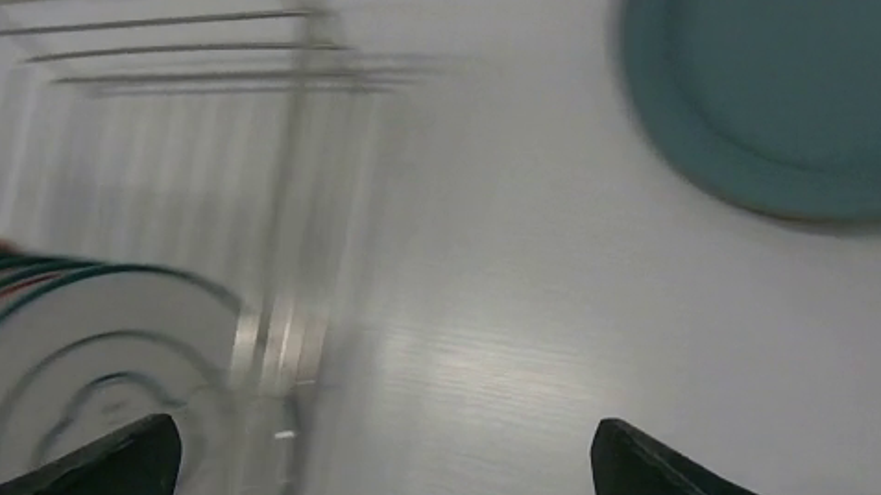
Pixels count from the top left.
sideways offset of the plate near (802, 39) from fingertips: Right by 8 inches.
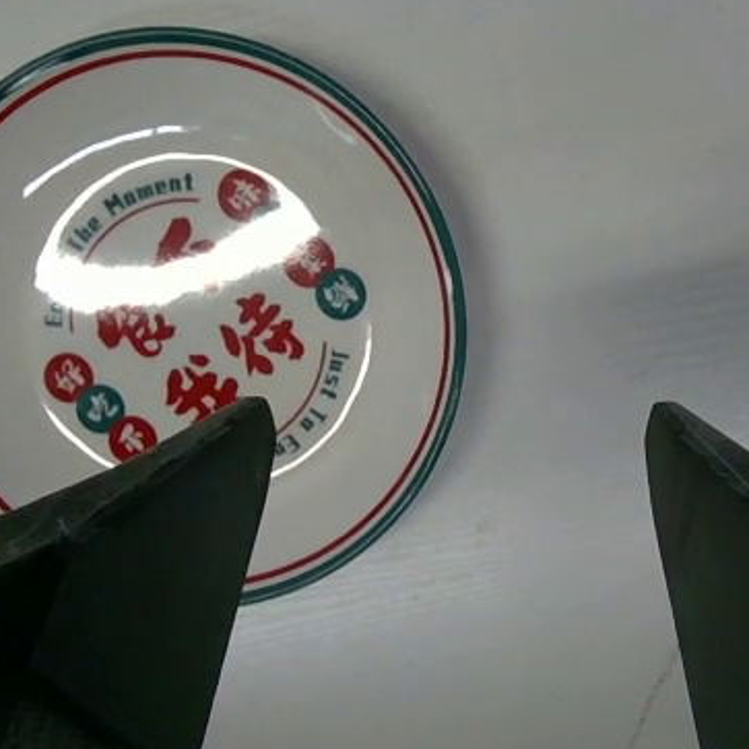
sideways offset of the plate near (168, 228) from fingertips: Left by 4 inches.
